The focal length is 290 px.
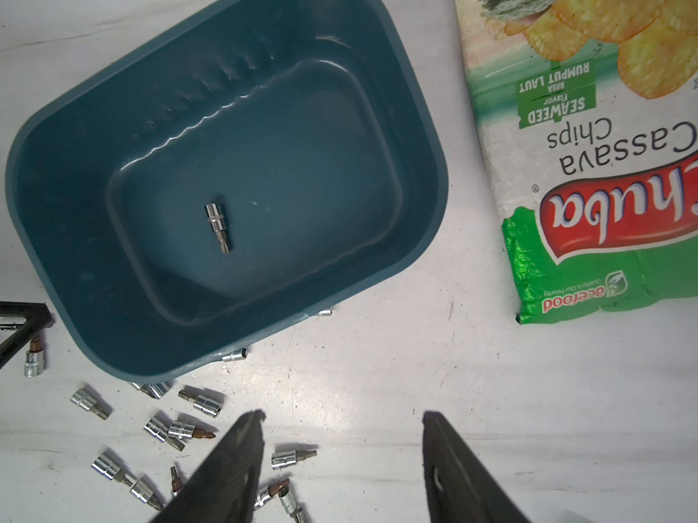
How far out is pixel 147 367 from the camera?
18.7cm

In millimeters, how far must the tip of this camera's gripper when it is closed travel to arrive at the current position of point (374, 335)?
145

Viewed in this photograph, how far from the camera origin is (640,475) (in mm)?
249

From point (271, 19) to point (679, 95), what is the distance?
0.271m

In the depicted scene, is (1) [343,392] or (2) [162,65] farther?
(1) [343,392]

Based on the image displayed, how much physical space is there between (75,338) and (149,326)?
48 mm

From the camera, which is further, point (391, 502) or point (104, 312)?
point (391, 502)

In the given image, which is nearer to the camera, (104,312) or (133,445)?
(104,312)

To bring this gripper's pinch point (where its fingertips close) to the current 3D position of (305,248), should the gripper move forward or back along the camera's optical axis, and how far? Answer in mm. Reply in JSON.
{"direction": "forward", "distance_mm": 135}

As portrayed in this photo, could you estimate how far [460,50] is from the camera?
0.214 metres

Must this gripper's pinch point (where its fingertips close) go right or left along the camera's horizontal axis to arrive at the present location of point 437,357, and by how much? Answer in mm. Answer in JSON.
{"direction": "right", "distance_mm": 73}

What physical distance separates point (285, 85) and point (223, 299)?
162mm

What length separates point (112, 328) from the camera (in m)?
0.195

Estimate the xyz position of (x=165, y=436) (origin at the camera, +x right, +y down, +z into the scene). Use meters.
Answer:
(-0.158, 0.140, 0.248)

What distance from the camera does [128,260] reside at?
229 mm

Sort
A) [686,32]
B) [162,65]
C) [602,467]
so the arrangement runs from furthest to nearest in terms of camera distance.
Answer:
[602,467] → [686,32] → [162,65]

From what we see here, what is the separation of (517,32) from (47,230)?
33.3cm

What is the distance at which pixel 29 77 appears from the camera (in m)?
0.221

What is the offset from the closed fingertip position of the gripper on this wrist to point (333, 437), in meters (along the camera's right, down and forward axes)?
(-0.012, 0.089, 0.154)

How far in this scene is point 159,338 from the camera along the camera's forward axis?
8.52 inches

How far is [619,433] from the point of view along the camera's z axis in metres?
0.245

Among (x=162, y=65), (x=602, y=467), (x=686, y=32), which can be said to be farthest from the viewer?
(x=602, y=467)

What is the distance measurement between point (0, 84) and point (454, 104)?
1.149ft

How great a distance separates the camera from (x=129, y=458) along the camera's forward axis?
25.3 centimetres

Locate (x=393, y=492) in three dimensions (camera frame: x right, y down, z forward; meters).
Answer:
(0.038, 0.186, 0.254)

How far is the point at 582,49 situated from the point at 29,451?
529mm

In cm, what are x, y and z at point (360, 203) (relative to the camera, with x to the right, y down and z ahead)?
(0.8, -4.1, 22.6)
